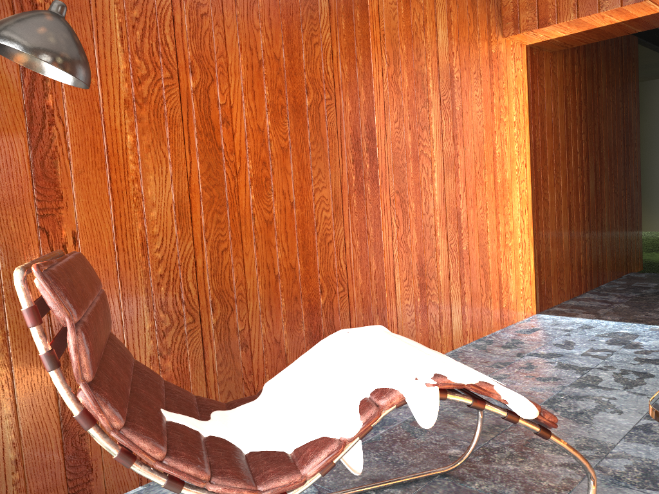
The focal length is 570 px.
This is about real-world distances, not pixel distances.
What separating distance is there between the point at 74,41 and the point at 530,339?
120 inches

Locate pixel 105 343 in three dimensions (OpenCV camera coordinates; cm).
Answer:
(-54, 23, 138)

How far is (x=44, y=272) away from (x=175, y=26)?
1329mm

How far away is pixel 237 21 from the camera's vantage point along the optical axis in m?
2.29

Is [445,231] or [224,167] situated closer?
[224,167]

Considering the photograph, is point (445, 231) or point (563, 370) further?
point (445, 231)

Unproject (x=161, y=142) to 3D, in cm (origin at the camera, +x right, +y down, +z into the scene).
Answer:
(-61, -38, 206)

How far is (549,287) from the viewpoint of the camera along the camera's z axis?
4403 millimetres

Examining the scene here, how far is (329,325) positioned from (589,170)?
11.0 ft

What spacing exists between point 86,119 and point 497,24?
290 cm

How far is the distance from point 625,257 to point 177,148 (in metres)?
5.00

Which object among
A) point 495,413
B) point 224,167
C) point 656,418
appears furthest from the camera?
point 224,167

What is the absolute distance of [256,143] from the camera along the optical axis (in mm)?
2363

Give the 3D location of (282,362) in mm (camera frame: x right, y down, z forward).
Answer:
(-205, 501, 2476)

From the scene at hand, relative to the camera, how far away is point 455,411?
250 centimetres

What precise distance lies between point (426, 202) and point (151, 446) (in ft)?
7.79

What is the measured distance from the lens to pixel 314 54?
2590 millimetres

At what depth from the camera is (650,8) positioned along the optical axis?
3384 mm

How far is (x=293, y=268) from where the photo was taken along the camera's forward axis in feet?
8.26

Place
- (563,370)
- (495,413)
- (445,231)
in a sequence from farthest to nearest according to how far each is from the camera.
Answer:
1. (445,231)
2. (563,370)
3. (495,413)

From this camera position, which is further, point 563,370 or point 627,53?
point 627,53

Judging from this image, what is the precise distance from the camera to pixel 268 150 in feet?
7.91

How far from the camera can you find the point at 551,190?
441 centimetres
